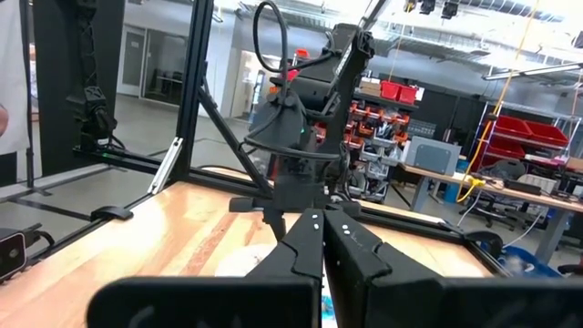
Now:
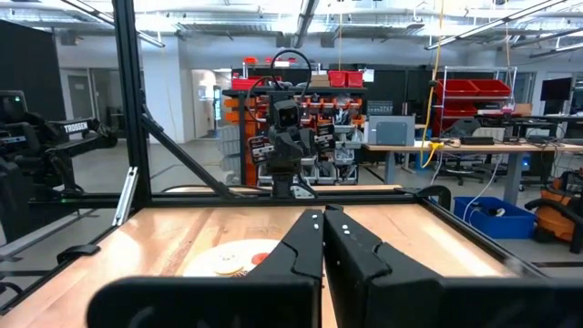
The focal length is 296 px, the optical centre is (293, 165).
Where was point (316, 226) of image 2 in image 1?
on the gripper
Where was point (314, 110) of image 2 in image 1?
[358, 117]
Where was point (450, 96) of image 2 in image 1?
[499, 133]
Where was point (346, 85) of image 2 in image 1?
[397, 99]
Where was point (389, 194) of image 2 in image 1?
[432, 228]
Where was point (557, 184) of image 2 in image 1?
out of view
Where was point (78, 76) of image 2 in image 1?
[136, 35]
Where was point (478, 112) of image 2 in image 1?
[526, 156]
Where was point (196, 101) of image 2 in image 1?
[239, 81]
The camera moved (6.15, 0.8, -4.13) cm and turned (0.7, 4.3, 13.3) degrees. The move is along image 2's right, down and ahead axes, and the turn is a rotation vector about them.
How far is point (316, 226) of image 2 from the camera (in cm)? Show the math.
In image 1: it moves with the camera, so can't triangulate
Depth by eye ≈ 8.5 cm
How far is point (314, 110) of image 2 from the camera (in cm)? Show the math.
In image 1: (358, 117)
Lens distortion: small
With the camera's turn undone = (358, 117) rotated by (-0.7, -4.3, -13.3) degrees = (323, 110)
Shift in x = 323 - 314 = 9 px, too small to triangulate
Depth by eye ≈ 223.1 cm
